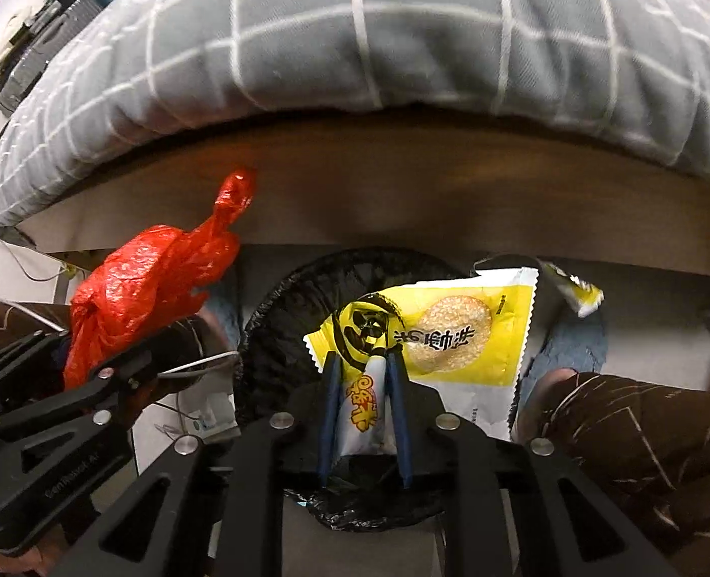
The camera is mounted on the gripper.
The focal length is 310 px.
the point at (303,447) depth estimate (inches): 2.8
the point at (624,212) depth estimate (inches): 6.2
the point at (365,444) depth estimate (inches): 3.5
